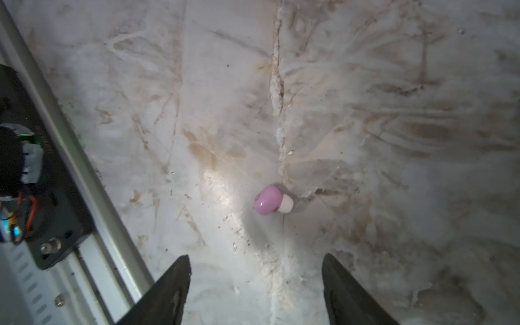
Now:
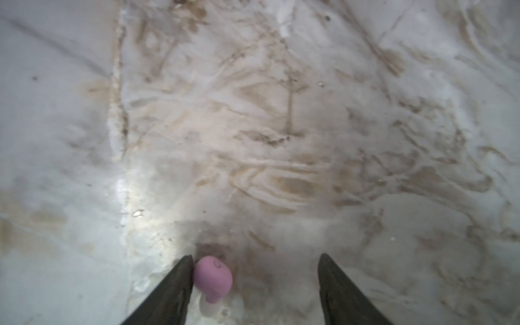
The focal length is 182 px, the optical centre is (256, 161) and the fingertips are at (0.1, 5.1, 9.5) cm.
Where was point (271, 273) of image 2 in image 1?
[404, 209]
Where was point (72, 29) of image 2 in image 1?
[247, 28]
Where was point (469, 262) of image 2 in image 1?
out of view
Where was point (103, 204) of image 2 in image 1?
[267, 145]
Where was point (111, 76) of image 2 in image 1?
[273, 56]
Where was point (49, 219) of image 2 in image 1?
[236, 155]
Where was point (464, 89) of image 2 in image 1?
out of view
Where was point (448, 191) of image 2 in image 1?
out of view
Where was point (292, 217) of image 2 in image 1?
[427, 160]
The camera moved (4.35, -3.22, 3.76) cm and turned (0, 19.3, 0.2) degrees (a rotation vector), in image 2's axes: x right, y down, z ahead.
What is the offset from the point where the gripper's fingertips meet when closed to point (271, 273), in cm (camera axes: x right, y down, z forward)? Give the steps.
Match in image 1: (404, 209)
Lens distortion: small
With the camera's turn undone = (404, 209) rotated by (0, -19.3, -0.2) degrees = (322, 200)
Shift in y = 200 - 273 = -73 px
Pixels from centre = 200 - 161 = 39 px
Depth = (focal length · move down - pixels from centre · move ahead) / shift = (182 · (-3.22) - 39 · 3.76) / (-73) = (-586.04 - 146.64) / (-73) = -732.68 / (-73) = 10.0 cm
Right of the camera ≈ 0.8 cm
Down from the camera ≈ 5.8 cm
Offset = (right, down, depth) - fingertips = (0.8, 5.8, 10.0) - (0.1, 5.1, 9.5) = (0.7, 0.7, 0.5) cm
Would closing now pinch that exact spot? yes
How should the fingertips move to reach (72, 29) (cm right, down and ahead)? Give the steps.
Match in image 1: (247, 28)
Lens distortion: small
With the camera's turn undone = (247, 28) rotated by (0, -19.3, -0.2) degrees = (181, 18)
Shift in x = 181 - 72 = 109 px
Pixels from centre = 181 - 256 = -75 px
Depth = (focal length · move right - pixels from centre · move ahead) / shift = (182 · 4.35 - (-75) · 3.76) / 109 = (791.7 - (-282)) / 109 = 1073.7 / 109 = 9.9 cm
Right of the camera ≈ -10.1 cm
Down from the camera ≈ -6.8 cm
Offset = (right, down, depth) - fingertips = (-10.1, -6.8, 9.9) - (0.1, 5.1, 9.5) = (-10.2, -11.9, 0.4) cm
Would closing now pinch that exact spot? no
